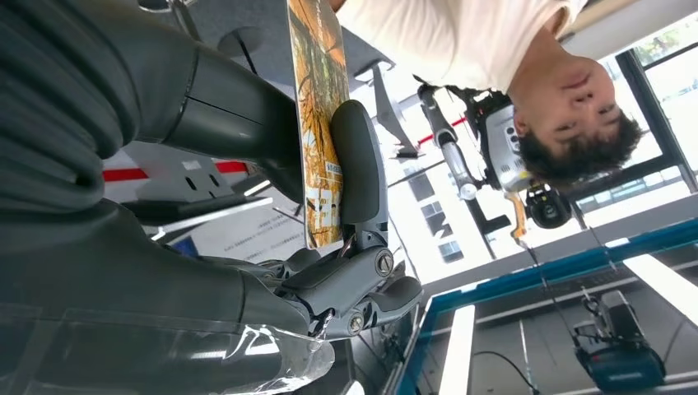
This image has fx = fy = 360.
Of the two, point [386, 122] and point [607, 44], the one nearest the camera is point [607, 44].
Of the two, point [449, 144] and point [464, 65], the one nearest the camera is point [464, 65].
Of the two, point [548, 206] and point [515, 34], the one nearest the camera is point [515, 34].
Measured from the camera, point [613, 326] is 1.56 meters away.
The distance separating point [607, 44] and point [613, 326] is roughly 1.75 meters.
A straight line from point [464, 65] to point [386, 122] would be 2.67 meters long.
